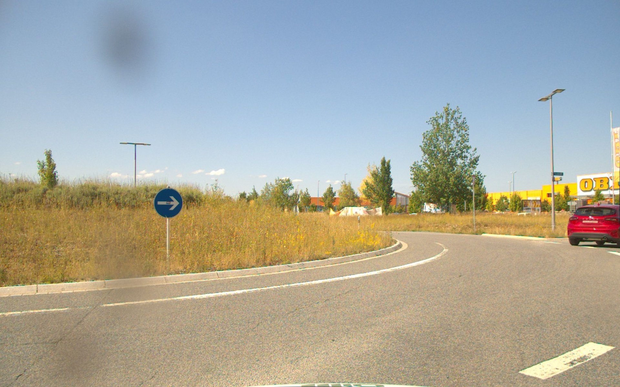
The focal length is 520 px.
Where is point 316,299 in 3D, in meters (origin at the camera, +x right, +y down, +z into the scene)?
(0.02, 1.56, 7.76)

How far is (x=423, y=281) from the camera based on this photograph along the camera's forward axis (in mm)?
9399

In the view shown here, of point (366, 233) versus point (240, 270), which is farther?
point (366, 233)

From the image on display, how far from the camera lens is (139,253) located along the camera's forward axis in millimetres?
9902

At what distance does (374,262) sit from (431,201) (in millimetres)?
40912

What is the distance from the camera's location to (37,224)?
12.7 meters

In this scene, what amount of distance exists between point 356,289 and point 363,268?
9.02 ft

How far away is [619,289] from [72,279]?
9.17 metres

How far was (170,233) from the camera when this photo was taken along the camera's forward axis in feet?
42.4

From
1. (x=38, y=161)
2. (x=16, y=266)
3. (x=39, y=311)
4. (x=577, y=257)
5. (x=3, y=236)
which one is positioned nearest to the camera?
(x=39, y=311)

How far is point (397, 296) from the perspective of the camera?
7.87 m

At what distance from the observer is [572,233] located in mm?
18027

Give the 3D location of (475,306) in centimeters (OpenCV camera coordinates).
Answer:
(221, 153, 719)

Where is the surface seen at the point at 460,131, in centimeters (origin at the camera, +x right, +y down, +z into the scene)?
(1427, -554, 5129)

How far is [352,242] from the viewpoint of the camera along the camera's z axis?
1470cm

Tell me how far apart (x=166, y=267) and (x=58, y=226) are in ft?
14.2

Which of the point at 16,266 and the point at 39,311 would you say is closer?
the point at 39,311

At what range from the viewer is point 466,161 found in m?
52.1

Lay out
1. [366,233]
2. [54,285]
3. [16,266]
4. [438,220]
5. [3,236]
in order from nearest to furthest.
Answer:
[54,285], [16,266], [3,236], [366,233], [438,220]

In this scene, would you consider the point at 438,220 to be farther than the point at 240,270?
Yes

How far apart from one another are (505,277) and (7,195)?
44.0 ft

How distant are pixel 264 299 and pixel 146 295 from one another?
187 centimetres

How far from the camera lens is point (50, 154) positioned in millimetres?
17922
